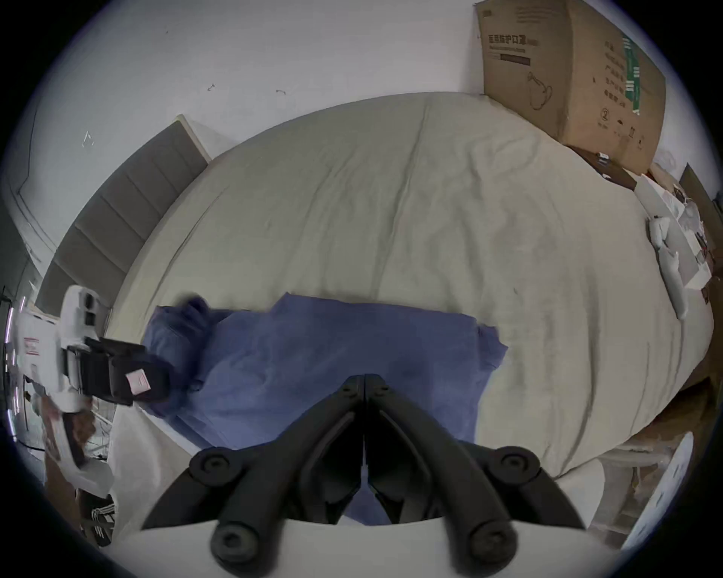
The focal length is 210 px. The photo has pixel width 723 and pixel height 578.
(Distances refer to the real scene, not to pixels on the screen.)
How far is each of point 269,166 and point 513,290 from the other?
0.57 metres

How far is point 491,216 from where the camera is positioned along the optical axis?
215 millimetres

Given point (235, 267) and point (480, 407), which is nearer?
point (480, 407)

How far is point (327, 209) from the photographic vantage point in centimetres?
28.4

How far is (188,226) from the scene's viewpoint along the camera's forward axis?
42.8cm

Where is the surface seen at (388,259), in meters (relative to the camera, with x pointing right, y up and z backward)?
(0.027, 0.031, -0.216)

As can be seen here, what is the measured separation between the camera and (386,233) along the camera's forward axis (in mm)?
235

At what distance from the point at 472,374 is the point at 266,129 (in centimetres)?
126.7

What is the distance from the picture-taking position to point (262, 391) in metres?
0.14

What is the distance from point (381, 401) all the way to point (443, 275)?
146 millimetres

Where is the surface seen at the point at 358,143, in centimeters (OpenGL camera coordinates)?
(-0.7, 31.5, -39.4)

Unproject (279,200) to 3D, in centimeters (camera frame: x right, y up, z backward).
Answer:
(-14.4, 15.5, -33.7)

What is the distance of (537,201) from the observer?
0.21 metres

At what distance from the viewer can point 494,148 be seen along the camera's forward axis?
0.973 ft

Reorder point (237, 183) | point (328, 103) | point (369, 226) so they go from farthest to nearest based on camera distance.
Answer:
1. point (328, 103)
2. point (237, 183)
3. point (369, 226)

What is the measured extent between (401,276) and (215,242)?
343 millimetres

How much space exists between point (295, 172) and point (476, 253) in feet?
1.23

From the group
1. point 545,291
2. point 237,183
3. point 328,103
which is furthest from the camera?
point 328,103

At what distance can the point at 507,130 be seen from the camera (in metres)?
0.34

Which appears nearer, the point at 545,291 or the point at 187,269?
the point at 545,291

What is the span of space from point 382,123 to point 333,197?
1.126ft

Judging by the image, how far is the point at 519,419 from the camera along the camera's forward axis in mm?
114

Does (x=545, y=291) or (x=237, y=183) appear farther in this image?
(x=237, y=183)
